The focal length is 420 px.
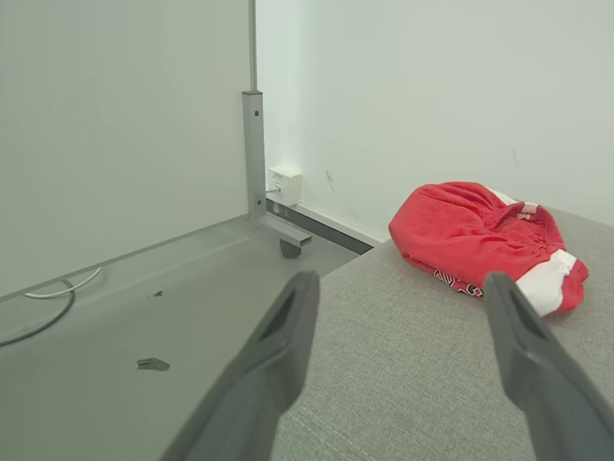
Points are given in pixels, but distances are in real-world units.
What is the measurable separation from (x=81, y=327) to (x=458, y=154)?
30.84 inches

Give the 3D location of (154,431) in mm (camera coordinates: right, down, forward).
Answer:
(-207, 276, 577)

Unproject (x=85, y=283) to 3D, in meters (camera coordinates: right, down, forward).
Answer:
(-0.441, 0.109, 0.908)

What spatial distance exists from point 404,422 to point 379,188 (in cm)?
78.3

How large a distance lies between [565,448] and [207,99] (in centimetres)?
93.3

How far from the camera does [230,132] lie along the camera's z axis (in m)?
0.970

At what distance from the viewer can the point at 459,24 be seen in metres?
0.757

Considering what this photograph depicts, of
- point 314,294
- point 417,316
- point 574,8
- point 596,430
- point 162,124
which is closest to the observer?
point 596,430

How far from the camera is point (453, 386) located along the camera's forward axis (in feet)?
0.846

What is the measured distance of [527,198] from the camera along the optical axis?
742 millimetres

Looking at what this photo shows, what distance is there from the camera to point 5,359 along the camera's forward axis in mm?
712

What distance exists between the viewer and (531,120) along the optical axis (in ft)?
2.318

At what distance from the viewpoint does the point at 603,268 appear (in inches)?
14.30

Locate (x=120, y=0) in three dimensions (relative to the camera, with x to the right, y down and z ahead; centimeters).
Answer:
(-29.7, -37.1, 75.4)

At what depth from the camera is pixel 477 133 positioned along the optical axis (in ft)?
2.572

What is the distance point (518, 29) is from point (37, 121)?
80.0 centimetres

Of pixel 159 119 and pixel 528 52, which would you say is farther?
pixel 159 119

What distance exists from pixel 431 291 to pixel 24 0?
2.320ft

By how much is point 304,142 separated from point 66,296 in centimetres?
63.3

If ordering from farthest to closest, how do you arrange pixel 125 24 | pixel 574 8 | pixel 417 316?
pixel 125 24 > pixel 574 8 > pixel 417 316

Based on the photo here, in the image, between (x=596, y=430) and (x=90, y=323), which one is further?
(x=90, y=323)

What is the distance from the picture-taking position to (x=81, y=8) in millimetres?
722
